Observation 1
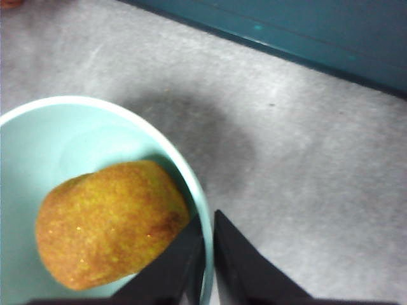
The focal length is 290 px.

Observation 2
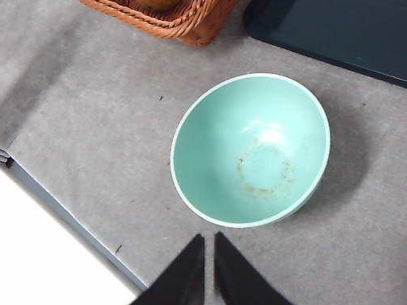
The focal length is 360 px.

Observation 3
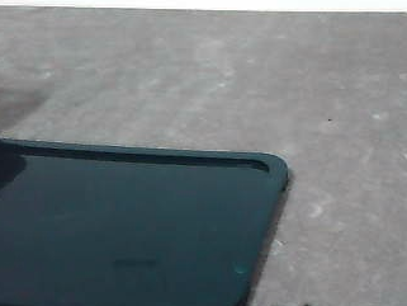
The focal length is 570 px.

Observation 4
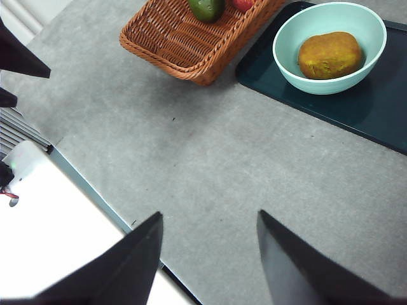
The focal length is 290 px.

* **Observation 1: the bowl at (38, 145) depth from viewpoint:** 5 inches.
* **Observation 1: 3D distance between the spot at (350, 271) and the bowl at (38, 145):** 6 inches.
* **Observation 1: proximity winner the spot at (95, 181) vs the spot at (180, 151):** The spot at (95, 181).
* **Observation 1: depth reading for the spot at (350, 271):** 6 inches.
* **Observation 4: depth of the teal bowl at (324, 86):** 12 inches.
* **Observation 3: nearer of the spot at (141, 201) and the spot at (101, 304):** The spot at (101, 304).
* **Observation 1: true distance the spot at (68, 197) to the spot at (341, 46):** 6 inches.
